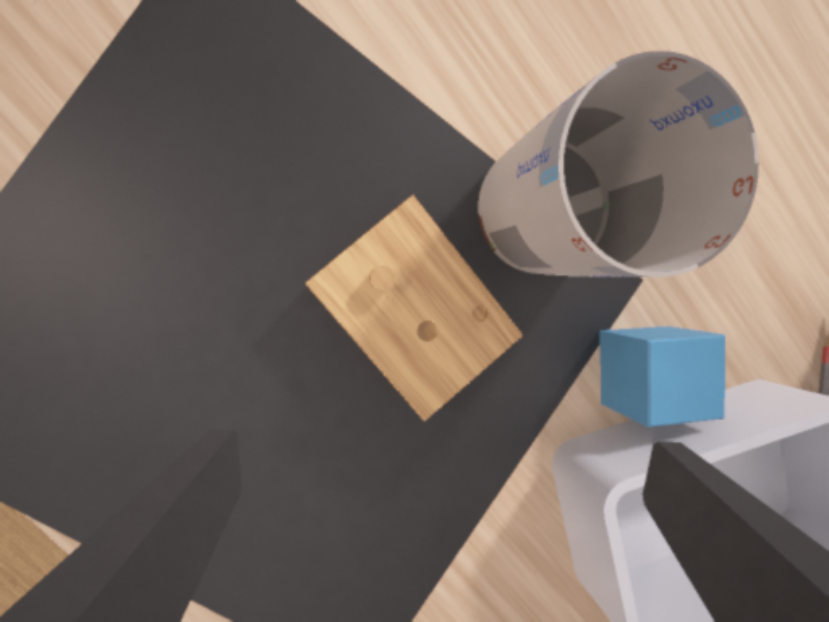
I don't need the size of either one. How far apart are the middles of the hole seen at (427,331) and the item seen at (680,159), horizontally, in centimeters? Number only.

9.7

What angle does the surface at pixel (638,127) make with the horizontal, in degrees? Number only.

89

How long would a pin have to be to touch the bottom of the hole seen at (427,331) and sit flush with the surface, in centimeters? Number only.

0.6

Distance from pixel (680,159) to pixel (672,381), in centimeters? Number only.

10.7

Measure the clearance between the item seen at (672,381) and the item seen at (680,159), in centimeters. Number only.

4.1

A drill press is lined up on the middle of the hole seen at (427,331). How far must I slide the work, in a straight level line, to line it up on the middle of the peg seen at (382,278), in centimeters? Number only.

3.4

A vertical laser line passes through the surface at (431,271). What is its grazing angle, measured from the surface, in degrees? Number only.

90

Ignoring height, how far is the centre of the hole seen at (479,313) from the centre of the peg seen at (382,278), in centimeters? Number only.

5.2

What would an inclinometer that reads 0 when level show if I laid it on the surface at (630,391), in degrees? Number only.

90

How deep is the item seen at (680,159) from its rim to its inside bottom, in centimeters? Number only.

9.4

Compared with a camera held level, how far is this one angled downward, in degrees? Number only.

80

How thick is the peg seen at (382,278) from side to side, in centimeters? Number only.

1.1

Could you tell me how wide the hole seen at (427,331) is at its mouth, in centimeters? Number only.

1.1

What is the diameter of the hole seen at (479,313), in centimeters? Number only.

0.8

